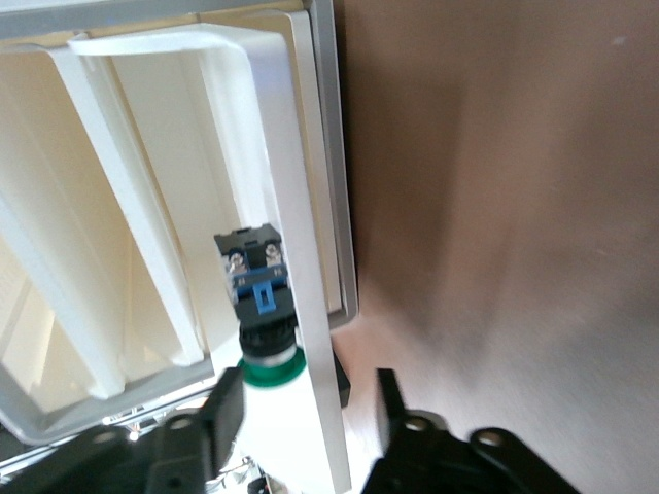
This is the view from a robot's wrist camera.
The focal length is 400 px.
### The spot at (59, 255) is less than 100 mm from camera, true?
no

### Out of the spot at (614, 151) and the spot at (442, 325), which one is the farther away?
That's the spot at (442, 325).

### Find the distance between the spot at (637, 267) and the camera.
It's roughly 121 mm from the lens.

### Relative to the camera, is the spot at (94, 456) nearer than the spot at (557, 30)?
yes

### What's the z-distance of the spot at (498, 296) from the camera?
186 mm or so.

